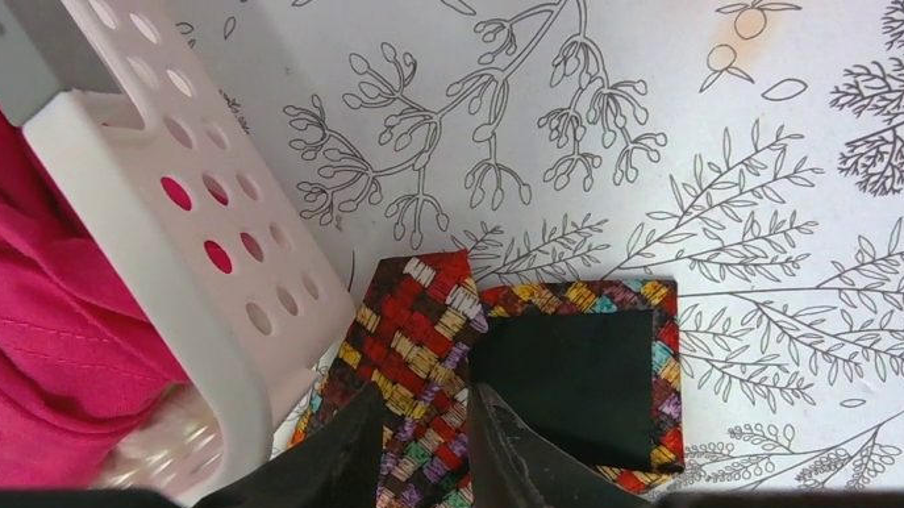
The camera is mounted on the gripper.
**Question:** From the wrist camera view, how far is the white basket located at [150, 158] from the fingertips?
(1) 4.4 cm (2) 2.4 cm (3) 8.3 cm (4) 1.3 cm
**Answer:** 3

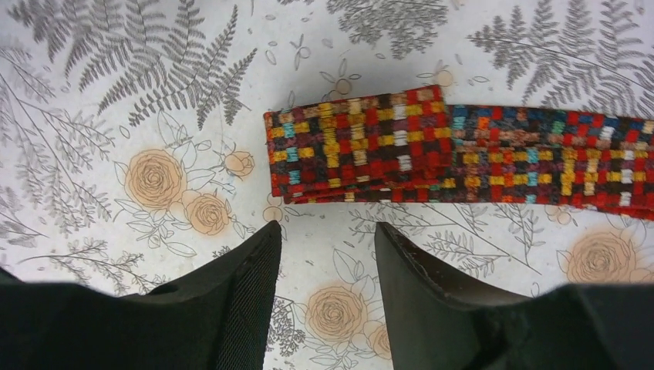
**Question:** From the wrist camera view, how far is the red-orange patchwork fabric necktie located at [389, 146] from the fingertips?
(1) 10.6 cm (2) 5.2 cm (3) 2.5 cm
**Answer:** 2

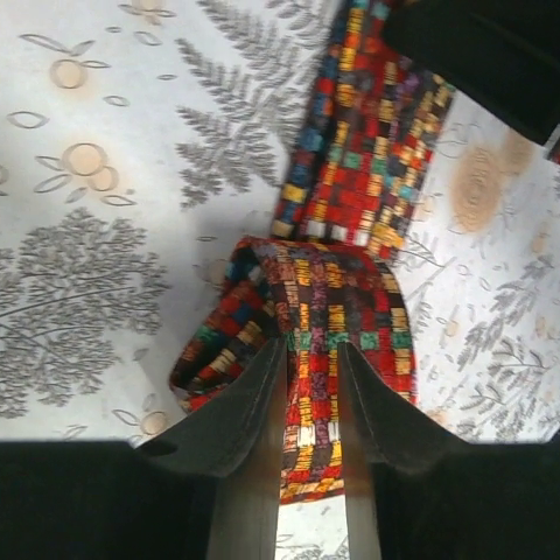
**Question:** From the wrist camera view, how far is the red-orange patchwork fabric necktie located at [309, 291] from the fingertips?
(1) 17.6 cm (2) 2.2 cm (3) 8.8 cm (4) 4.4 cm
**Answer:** 2

